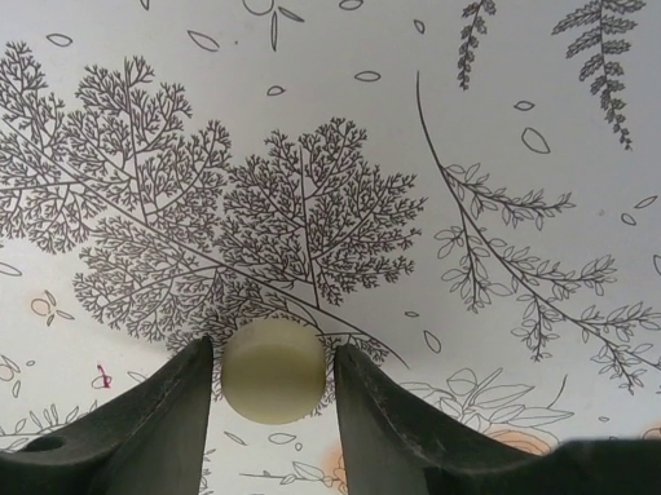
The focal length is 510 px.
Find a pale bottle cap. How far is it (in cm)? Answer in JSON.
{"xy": [273, 367], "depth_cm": 14.0}
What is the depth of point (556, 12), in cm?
11.0
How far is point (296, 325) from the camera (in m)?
0.145
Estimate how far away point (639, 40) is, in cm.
11.2
